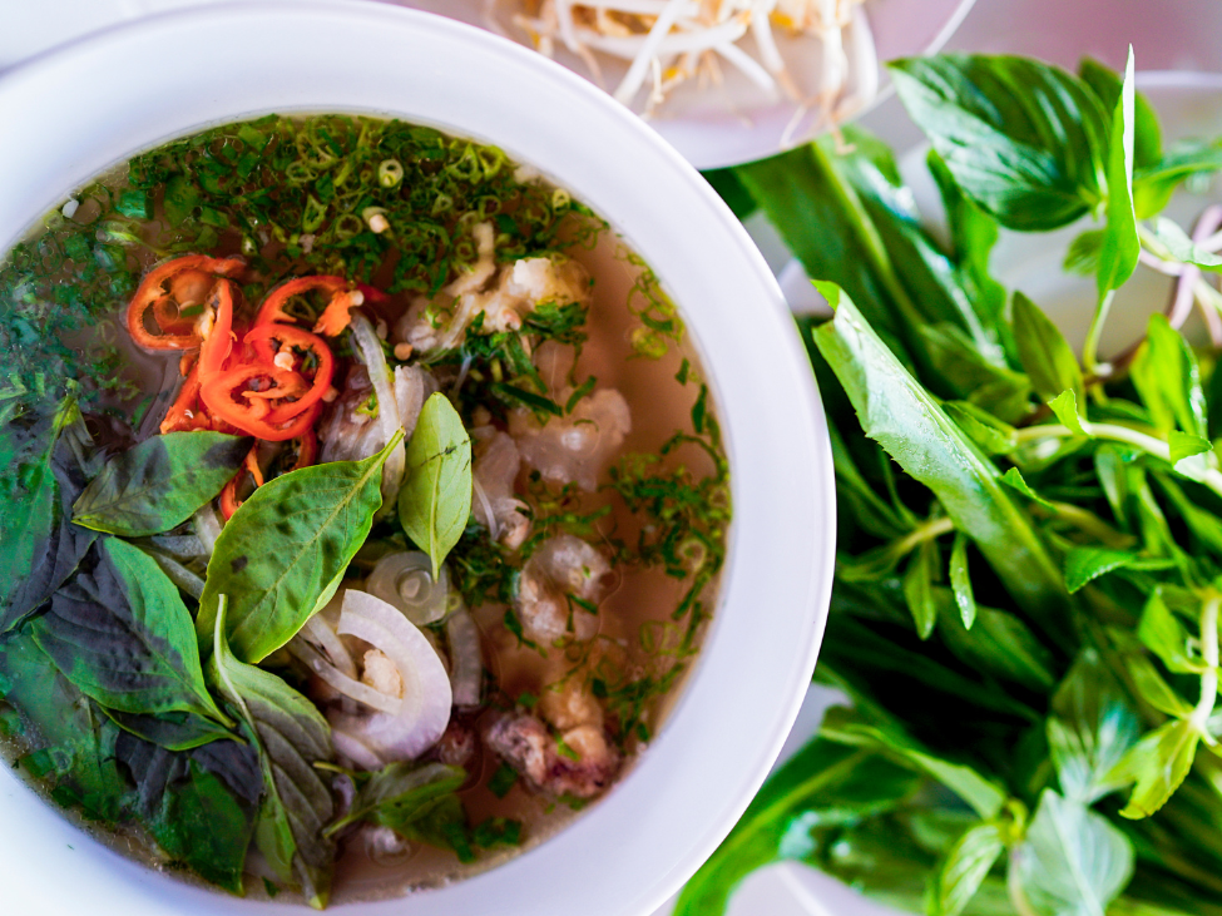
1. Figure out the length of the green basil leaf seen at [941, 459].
0.090 m
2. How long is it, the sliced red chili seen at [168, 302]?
0.025 m
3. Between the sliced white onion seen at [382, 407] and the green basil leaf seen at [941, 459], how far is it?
0.124 m
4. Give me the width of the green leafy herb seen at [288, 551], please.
0.027 m
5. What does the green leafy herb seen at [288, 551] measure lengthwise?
0.059 m
